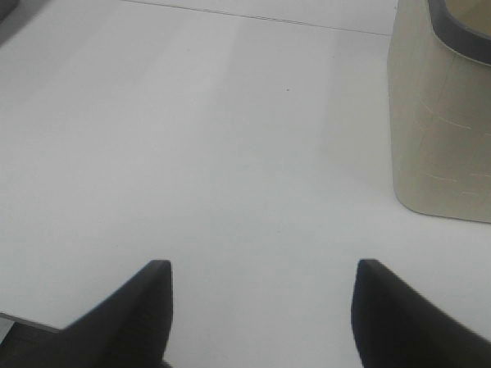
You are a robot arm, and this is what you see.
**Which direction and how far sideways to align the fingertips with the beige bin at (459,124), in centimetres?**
Right: 16.5 centimetres.

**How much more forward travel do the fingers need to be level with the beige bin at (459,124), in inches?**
8.9 inches.

